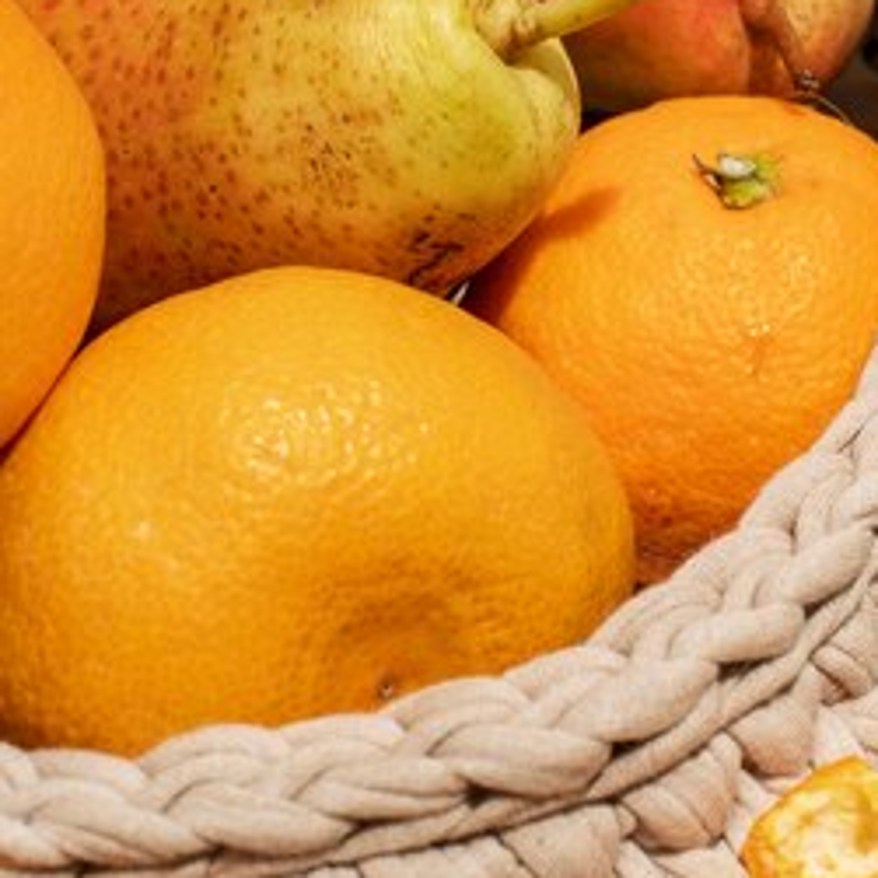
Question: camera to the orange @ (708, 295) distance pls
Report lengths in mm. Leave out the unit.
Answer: 480

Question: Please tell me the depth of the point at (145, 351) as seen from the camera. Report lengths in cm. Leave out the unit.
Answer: 45.0

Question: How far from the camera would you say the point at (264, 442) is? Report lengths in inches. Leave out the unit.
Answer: 17.2

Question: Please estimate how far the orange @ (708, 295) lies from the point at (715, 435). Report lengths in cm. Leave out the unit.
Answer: 1.6

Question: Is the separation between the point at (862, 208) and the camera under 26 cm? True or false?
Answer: False

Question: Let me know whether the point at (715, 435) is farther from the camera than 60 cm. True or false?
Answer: False

